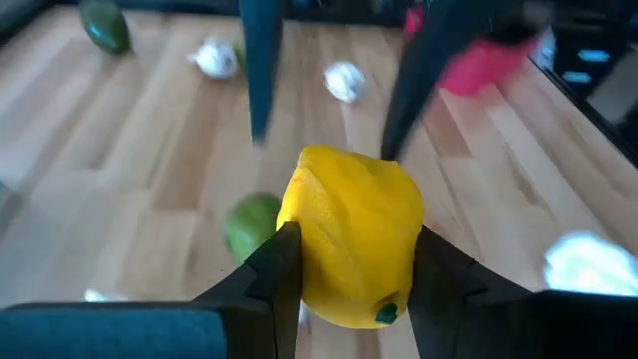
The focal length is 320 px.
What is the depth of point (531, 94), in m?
0.427
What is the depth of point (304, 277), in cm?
9.6
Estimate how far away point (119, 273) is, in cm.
22.1
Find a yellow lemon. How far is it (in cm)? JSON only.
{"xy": [355, 239], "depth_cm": 8.9}
